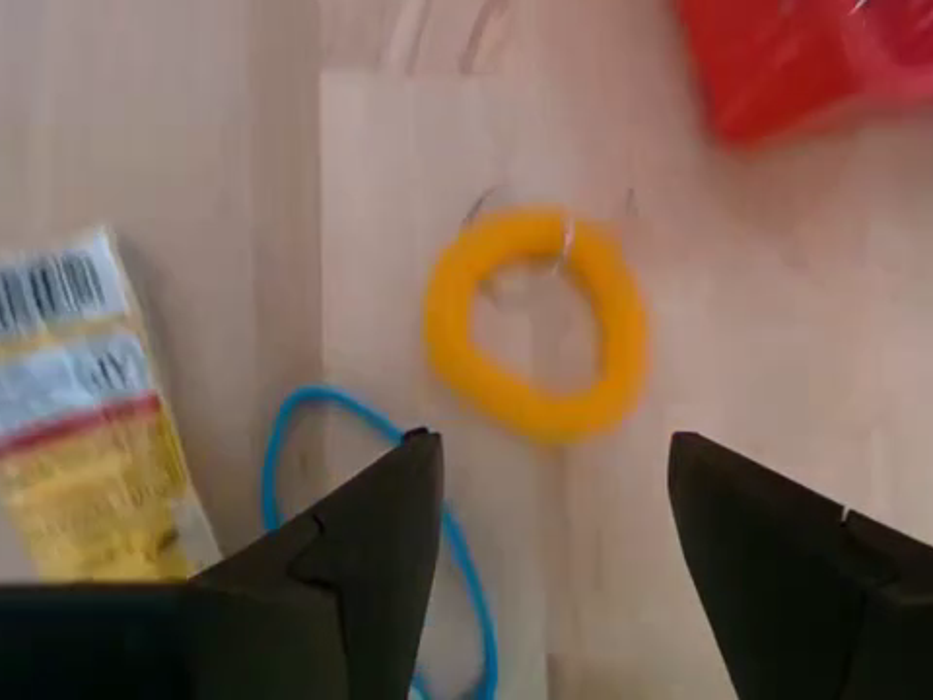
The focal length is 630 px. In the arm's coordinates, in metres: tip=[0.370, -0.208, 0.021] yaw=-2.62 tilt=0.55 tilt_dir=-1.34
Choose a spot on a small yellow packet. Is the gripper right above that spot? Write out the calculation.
Small yellow packet: at (63, 440)
Going straight down, the gripper lands at: (528, 466)
Gap right in the image ≈ -0.084 m
Gap up in the image ≈ 0.004 m
Image right, in the arm's axes = (cos(yaw), sin(yaw)) = (cos(-2.62), sin(-2.62)) = (-0.867, -0.498)
Image up, in the arm's axes = (-sin(yaw), cos(yaw)) = (0.498, -0.867)
Move = gap right × image right + gap up × image up = -0.084 × (-0.867, -0.498) + 0.004 × (0.498, -0.867) = (0.075, 0.038) m
New position = tip + move = (0.370, -0.208) + (0.075, 0.038) = (0.445, -0.170) m
Length of the move = √(0.075² + 0.038²) = 0.084 m
Lined up (within 0.02 m)? 0.084 ≥ 0.02, so no
